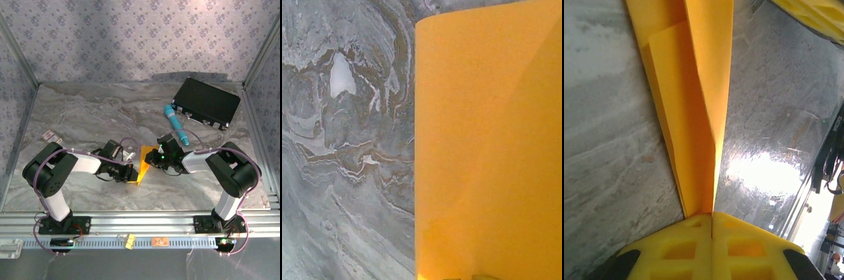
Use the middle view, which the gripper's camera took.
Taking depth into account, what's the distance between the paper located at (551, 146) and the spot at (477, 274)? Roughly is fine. 4 centimetres or so.
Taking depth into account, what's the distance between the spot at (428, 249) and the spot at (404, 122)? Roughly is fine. 4 centimetres or so.
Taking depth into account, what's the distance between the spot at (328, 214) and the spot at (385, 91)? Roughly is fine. 8 centimetres or so.
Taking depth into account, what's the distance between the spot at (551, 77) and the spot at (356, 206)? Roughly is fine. 10 centimetres or so.
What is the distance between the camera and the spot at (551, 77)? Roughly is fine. It's roughly 7 centimetres from the lens.
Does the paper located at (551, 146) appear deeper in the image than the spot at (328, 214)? Nope
